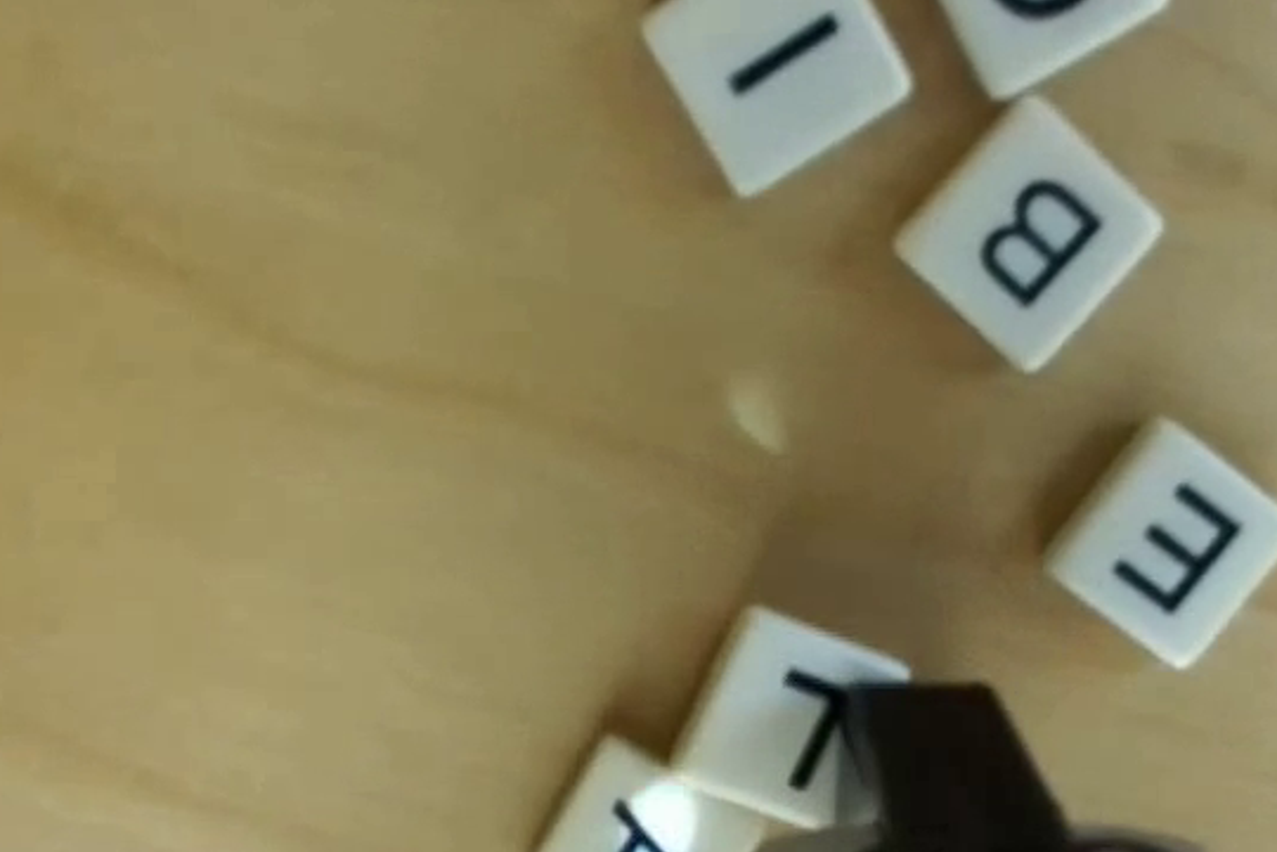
the small white tile seen at (1181, 533) est. width (millimeters): 19
